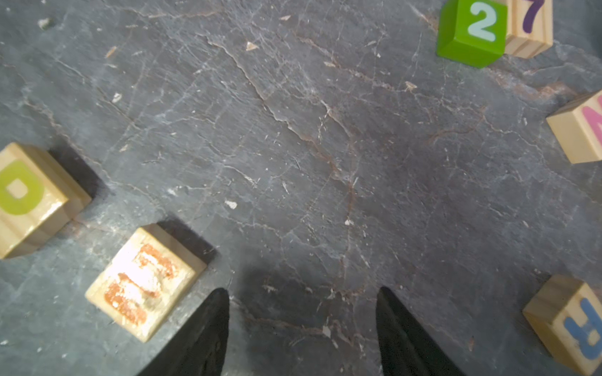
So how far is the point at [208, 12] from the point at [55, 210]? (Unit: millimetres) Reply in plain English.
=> Measured in 3D, the distance from the point at [208, 12] to the point at [55, 210] is 106 mm.
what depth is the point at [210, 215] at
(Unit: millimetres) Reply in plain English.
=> The camera's distance to the point at [210, 215] comes out to 115 mm.
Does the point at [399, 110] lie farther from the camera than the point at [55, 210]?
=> Yep.
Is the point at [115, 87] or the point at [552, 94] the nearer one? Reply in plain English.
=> Measured from the camera, the closer of the point at [115, 87] and the point at [552, 94] is the point at [115, 87].
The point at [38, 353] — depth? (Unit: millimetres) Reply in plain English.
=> The depth of the point at [38, 353] is 103 mm.
